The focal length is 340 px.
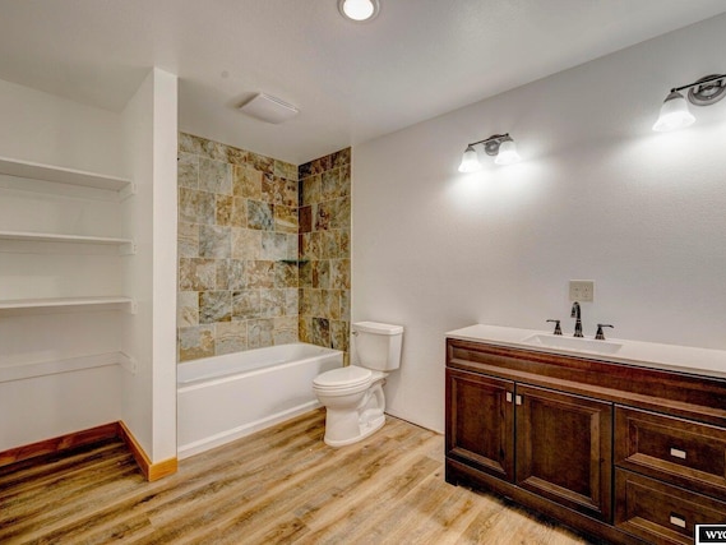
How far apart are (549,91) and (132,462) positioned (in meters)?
3.57

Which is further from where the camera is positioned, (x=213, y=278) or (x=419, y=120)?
(x=213, y=278)

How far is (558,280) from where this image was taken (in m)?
2.04

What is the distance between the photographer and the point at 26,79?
89.8 inches

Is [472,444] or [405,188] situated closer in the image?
[472,444]

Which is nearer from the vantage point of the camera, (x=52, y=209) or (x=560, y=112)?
(x=560, y=112)

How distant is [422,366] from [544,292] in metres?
1.12

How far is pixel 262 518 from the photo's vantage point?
70.0 inches

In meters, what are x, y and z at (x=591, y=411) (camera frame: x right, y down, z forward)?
(1.04, 0.63, 1.52)

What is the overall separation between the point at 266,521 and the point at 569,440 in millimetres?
1547

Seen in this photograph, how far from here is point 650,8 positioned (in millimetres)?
1520

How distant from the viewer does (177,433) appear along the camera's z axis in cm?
234

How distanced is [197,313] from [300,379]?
1.12 m

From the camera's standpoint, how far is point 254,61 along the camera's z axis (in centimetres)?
202

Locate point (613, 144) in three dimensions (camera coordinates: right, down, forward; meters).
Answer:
(1.38, -0.70, 1.83)

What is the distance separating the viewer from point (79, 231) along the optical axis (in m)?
2.55

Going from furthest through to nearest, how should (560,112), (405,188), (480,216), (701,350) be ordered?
(405,188), (480,216), (560,112), (701,350)

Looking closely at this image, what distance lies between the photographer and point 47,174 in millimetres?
2270

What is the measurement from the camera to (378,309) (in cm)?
311

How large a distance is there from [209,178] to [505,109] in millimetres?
2565

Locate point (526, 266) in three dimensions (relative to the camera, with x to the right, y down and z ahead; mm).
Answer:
(1059, -42, 2175)

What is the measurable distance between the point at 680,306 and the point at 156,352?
2.88 meters

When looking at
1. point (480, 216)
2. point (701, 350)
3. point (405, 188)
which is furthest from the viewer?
point (405, 188)
